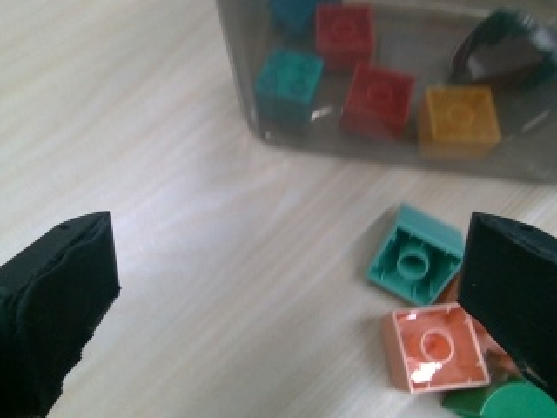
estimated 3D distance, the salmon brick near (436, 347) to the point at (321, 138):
114 mm
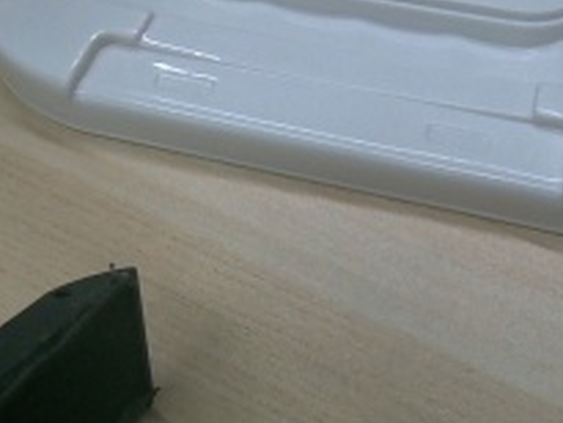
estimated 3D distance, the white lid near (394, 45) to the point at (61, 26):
67 mm
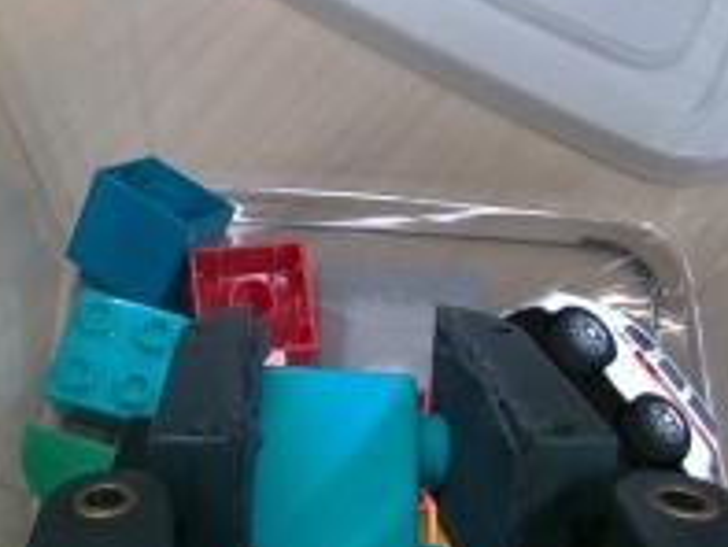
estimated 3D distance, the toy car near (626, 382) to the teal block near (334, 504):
132 mm
